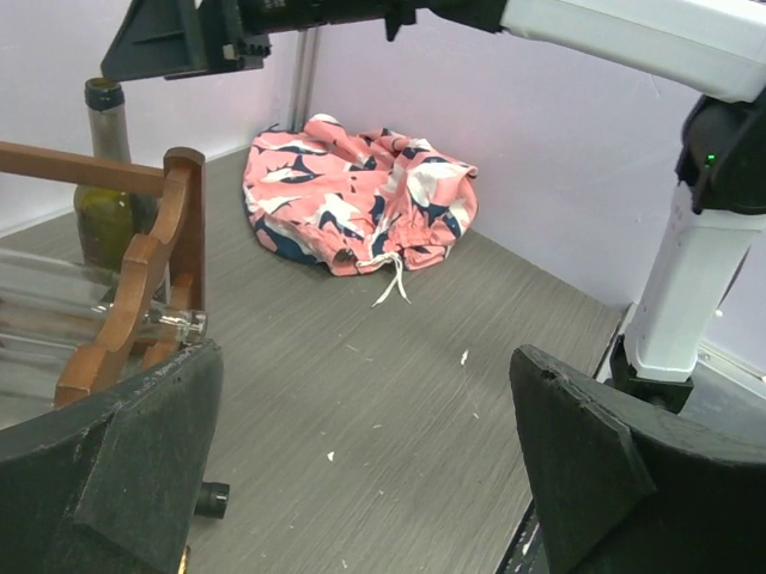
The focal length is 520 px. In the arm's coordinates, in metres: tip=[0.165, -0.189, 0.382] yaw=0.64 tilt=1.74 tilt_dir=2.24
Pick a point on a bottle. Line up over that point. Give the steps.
Bottle: pixel (117, 214)
Going straight down, the gripper lands: below the image
Offset right in the image ~ -0.194 m
Offset up in the image ~ 0.294 m
Image right, in the arm's axes = (cos(yaw), sin(yaw)) = (cos(0.64), sin(0.64)) = (0.802, 0.597)
Image up, in the arm's axes = (-sin(yaw), cos(yaw)) = (-0.597, 0.802)
Move = offset right * image right + offset up * image up = -0.194 * (0.802, 0.597) + 0.294 * (-0.597, 0.802) = (-0.331, 0.120) m
Goal = tip + move = (0.165, -0.189) + (-0.331, 0.120) = (-0.166, -0.069) m
Length of the move = sqrt((-0.331)**2 + 0.120**2) = 0.352 m
Already lined up (within 0.02 m)? 0.352 >= 0.02, so no
